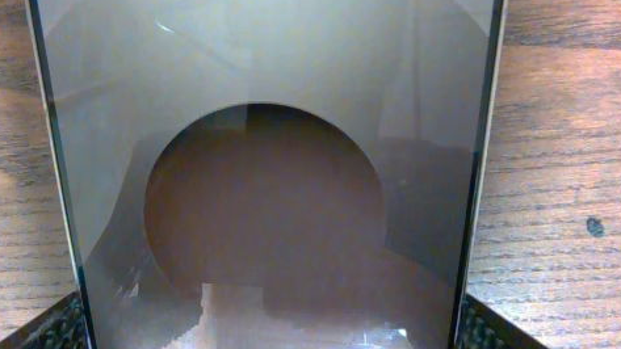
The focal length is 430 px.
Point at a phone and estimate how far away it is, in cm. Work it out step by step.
Pixel: (269, 61)
Edge pixels: (55, 165), (482, 165)
Size in pixels = 482 - 55 = 427 px
True size ≈ 7.6 cm
Distance = focal length * true size / size in pixels = 430 * 7.6 / 427 = 7.7 cm
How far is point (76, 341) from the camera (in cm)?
8.8
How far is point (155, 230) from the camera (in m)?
0.080
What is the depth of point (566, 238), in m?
0.090
